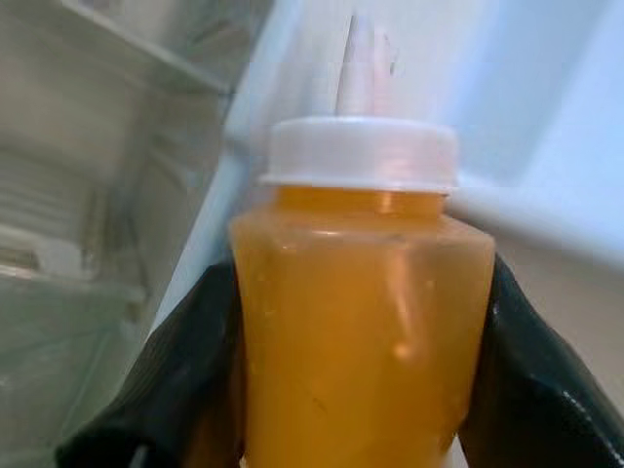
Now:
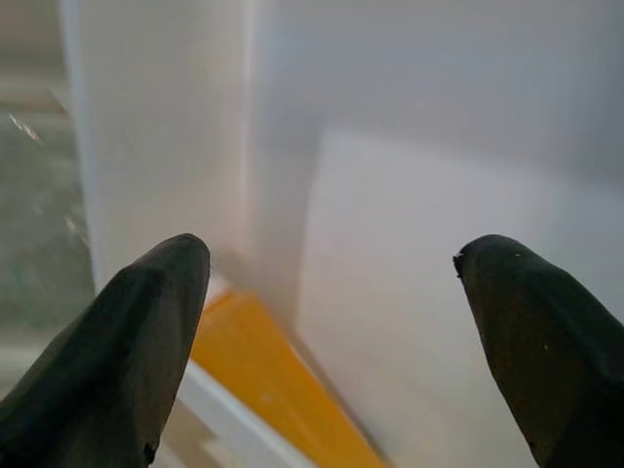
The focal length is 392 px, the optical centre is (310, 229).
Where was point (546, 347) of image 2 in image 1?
on the gripper
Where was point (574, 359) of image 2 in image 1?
on the gripper
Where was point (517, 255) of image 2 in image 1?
on the gripper
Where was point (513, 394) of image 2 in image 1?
on the gripper
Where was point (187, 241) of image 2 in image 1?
on the gripper
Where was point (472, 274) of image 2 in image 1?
on the gripper
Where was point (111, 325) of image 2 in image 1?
on the gripper
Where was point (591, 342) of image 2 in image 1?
on the gripper
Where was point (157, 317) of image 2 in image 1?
on the gripper
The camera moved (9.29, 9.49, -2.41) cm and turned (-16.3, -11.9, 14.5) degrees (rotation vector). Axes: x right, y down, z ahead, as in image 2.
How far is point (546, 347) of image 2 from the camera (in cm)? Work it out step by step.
Same point in image 1: it moves with the camera, so can't triangulate
Depth ~ 6.7 cm
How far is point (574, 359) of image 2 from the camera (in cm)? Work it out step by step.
Same point in image 1: it moves with the camera, so can't triangulate
Depth ~ 6.0 cm
